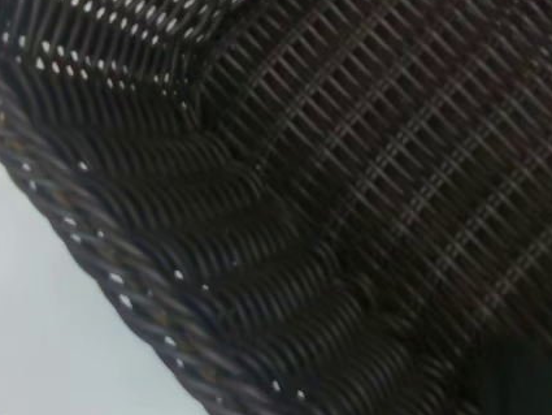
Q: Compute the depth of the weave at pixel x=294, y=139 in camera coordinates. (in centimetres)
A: Estimated at 31.6 cm.
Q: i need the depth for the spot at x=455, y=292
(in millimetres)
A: Roughly 288 mm.
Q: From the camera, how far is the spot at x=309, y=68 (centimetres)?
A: That's 31.8 cm.
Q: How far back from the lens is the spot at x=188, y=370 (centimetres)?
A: It's 20.3 cm away.
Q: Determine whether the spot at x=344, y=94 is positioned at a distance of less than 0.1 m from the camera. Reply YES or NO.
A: NO.
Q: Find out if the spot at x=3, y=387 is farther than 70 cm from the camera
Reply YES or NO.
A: NO.
